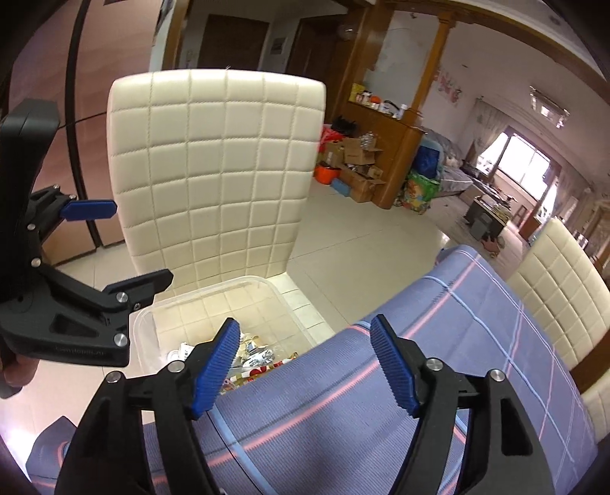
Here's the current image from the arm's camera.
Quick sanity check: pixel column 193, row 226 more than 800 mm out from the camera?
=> No
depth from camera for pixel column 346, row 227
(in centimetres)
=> Close to 179.7 cm.
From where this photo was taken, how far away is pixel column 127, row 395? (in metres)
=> Depth: 0.056 m.
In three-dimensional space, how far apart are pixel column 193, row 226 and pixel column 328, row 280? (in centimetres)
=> Approximately 102.4 cm.
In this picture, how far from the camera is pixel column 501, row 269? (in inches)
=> Close to 83.0 in.
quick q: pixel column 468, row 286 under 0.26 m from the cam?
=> No
